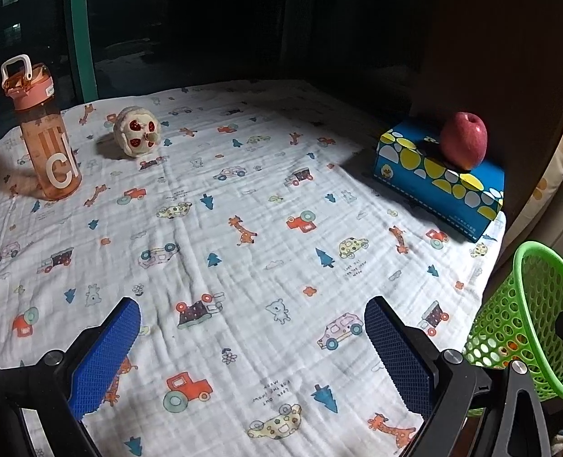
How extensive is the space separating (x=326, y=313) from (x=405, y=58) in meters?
0.635

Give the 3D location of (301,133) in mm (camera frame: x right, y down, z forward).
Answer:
(43, -193, 546)

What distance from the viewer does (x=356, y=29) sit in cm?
60.8

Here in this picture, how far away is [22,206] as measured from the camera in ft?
1.013

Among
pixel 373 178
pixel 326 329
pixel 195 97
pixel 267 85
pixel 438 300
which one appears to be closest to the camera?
pixel 326 329

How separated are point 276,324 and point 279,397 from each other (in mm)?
73

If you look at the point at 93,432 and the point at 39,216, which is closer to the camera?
the point at 93,432

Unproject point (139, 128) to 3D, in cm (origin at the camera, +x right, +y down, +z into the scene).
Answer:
(-22.5, -16.2, 38.6)

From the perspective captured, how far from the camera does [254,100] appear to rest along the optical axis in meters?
0.653

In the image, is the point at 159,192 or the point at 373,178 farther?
the point at 373,178

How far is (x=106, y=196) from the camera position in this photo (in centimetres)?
35.2

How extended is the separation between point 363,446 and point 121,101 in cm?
70.6

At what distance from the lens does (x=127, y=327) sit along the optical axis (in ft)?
0.305

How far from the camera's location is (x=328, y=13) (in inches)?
25.14

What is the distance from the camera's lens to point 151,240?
1.014 ft

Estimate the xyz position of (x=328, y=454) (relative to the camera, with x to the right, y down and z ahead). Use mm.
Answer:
(45, 184, 171)

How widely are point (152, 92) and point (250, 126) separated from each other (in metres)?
0.280

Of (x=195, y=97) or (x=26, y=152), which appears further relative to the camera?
(x=195, y=97)

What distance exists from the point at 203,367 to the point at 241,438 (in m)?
0.074

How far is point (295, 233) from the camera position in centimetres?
34.9

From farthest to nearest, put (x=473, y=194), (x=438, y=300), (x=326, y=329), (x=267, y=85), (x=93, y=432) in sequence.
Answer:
(x=267, y=85) → (x=473, y=194) → (x=438, y=300) → (x=326, y=329) → (x=93, y=432)

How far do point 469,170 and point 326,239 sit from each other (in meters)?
0.261

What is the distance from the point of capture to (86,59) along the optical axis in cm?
39.3
